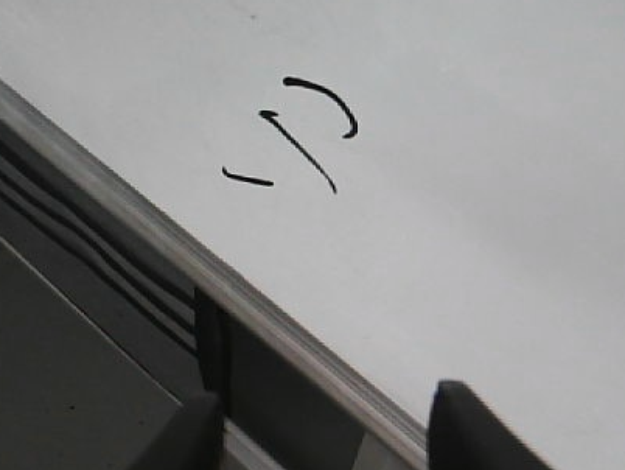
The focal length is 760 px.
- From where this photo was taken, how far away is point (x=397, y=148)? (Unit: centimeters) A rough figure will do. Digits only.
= 31
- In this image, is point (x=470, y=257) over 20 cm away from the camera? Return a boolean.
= true
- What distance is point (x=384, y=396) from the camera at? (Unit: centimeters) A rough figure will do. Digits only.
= 34
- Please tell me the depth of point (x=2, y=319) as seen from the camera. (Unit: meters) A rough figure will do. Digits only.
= 1.29
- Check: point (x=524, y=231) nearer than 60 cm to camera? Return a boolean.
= true
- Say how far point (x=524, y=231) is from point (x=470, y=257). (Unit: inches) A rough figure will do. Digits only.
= 1
